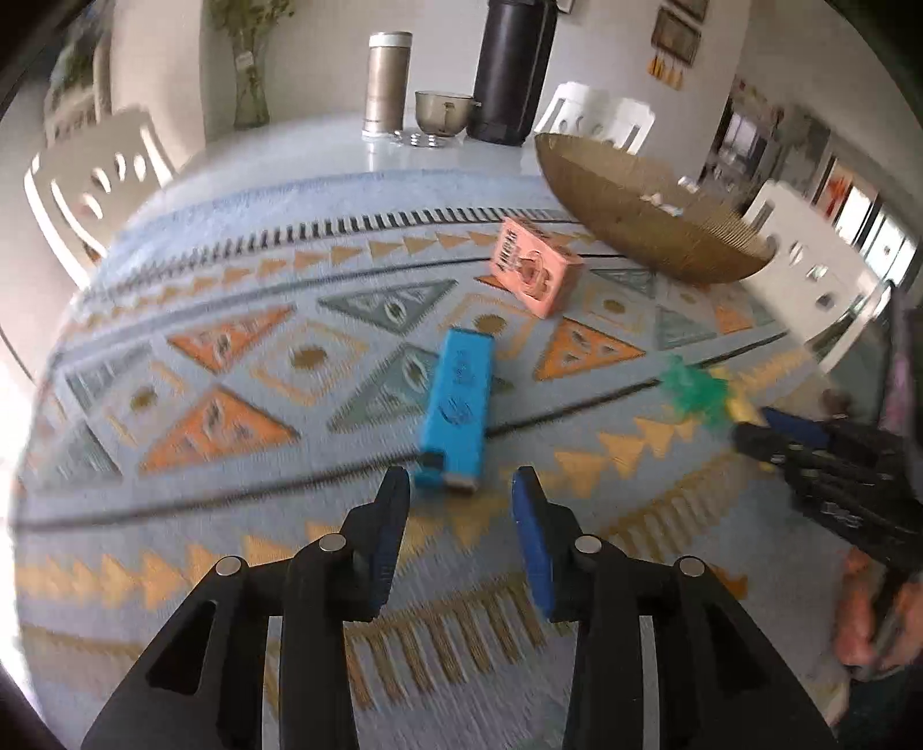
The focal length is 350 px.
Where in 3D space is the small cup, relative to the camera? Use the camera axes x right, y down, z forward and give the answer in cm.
(-2.1, -44.4, 45.0)
